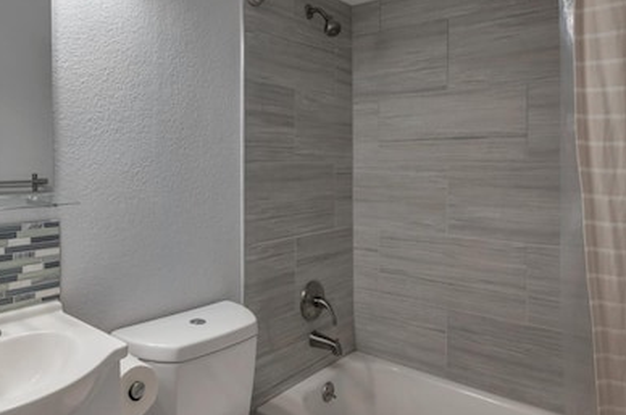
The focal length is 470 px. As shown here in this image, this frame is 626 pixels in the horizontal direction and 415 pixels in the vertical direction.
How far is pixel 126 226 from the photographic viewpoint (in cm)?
135

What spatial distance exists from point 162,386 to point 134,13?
1.09m

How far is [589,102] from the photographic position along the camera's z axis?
1.18m

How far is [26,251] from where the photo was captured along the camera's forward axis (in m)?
1.12

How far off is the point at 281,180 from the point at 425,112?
720 millimetres

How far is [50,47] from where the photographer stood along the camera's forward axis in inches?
44.4

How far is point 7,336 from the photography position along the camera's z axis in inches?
39.6

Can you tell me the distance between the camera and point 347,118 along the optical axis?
2263mm

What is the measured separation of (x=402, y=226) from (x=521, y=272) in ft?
1.63

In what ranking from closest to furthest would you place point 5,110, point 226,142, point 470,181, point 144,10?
point 5,110, point 144,10, point 226,142, point 470,181

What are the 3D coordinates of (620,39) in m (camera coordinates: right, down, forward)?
(0.68, -0.38, 1.12)

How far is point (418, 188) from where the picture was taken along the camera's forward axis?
2153 mm

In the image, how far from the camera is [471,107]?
6.55ft

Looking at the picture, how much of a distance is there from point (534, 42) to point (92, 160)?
1651mm

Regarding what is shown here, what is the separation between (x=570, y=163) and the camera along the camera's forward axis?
1256 millimetres

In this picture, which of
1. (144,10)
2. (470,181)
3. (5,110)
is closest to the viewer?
(5,110)

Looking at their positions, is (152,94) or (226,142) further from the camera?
(226,142)

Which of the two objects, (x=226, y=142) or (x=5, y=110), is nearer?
(x=5, y=110)

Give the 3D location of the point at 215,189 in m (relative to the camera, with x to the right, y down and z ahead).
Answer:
(-0.36, -0.07, 1.64)

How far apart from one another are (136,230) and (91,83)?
46 centimetres

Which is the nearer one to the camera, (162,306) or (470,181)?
(162,306)

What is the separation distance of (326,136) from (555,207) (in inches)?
36.3

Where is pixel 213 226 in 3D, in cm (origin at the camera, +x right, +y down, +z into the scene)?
(-36, 7, 164)
